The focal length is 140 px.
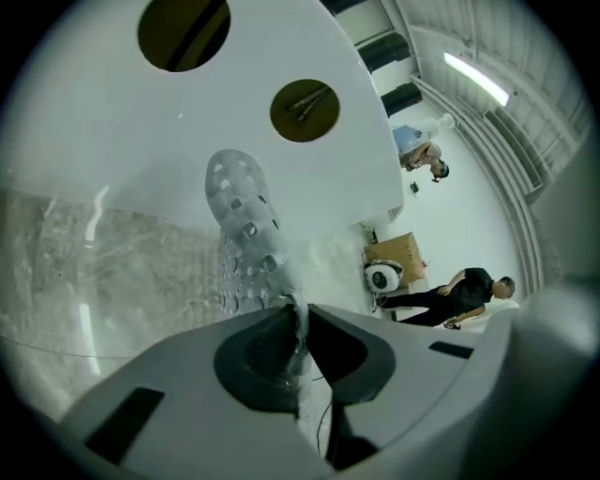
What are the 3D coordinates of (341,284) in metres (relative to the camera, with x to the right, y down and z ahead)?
(0.315, 0.343, 0.993)

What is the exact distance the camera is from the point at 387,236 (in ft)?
7.258

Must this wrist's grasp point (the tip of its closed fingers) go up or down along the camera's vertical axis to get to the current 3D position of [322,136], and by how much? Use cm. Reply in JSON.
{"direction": "up", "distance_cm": 23.0}

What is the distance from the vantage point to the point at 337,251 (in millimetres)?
1126

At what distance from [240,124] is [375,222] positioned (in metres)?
2.289

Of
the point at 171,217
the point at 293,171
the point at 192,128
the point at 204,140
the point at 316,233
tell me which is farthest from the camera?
the point at 316,233

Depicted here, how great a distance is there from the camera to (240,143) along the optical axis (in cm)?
19.8

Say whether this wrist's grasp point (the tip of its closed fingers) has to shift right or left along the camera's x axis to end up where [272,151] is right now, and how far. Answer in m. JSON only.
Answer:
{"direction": "left", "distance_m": 0.056}

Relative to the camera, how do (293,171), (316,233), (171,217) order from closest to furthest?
(293,171) → (171,217) → (316,233)

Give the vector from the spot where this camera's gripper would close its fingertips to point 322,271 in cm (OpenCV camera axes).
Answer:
(14.1, 15.4, 75.4)

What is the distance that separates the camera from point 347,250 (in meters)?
1.280

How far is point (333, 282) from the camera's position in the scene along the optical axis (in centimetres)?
91.8

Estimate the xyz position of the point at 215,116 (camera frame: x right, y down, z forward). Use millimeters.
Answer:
(-117, -170, 143)

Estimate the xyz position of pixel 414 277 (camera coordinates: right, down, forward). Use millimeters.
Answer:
(1344, 462, 1342)

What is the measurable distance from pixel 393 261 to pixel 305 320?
1770 millimetres

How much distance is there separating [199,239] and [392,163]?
58.7 centimetres

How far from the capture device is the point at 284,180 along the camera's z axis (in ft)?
1.013

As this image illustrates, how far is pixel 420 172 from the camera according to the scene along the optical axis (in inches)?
74.46

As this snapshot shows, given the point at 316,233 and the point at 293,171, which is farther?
the point at 316,233

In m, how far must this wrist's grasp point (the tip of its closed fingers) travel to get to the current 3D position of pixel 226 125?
0.253

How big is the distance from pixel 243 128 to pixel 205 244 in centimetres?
36.5

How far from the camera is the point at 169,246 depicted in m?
0.317

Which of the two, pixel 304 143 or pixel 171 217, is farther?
pixel 171 217

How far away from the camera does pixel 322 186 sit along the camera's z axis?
35.4 cm

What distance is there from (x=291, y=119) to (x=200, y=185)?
22.9 centimetres

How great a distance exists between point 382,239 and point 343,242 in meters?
1.435

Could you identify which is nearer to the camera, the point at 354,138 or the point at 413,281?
the point at 354,138
